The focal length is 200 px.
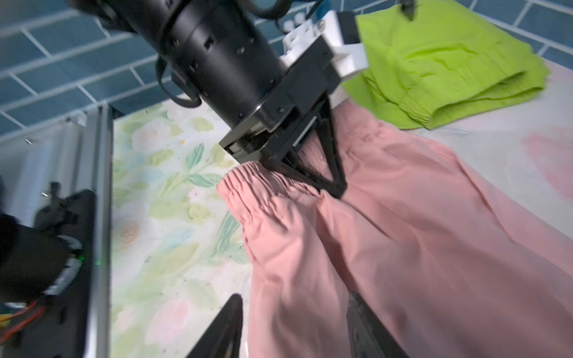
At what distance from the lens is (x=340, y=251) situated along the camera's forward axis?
0.499 feet

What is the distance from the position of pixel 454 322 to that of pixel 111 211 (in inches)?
15.16

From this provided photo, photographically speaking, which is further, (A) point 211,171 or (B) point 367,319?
(A) point 211,171

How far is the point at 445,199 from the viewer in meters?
0.167

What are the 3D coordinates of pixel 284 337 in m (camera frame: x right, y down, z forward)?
(-0.004, 0.075, 0.107)

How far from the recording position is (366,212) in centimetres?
16.9

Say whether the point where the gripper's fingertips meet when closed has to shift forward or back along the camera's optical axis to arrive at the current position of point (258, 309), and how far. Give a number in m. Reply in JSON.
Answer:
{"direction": "forward", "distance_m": 0.019}

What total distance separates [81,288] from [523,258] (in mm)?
400

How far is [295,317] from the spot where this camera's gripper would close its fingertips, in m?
0.025

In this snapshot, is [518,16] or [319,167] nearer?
[319,167]

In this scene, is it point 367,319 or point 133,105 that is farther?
point 133,105

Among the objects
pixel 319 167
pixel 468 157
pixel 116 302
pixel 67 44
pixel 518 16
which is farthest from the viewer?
pixel 518 16

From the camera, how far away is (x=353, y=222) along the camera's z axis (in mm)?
152

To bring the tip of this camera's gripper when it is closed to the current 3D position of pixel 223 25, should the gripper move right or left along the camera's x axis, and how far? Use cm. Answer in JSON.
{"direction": "left", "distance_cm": 3.6}

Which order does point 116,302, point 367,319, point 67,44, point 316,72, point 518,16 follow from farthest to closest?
point 518,16 → point 67,44 → point 116,302 → point 316,72 → point 367,319

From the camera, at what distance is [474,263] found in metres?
0.150

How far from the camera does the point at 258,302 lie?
115 millimetres

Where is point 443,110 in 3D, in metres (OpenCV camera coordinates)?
(0.211, -0.097, 0.279)

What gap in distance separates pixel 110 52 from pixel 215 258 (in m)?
0.380

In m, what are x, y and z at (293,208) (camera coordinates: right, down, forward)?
(0.002, 0.014, 0.128)

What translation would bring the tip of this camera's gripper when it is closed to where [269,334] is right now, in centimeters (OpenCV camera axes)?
(-1.1, 2.3, 1.2)

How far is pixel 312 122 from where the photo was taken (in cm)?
13.8

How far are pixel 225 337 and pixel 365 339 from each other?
0.163 ft

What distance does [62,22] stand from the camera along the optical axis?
0.977 ft

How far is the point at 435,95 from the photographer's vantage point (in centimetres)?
26.7

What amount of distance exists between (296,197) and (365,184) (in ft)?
0.224
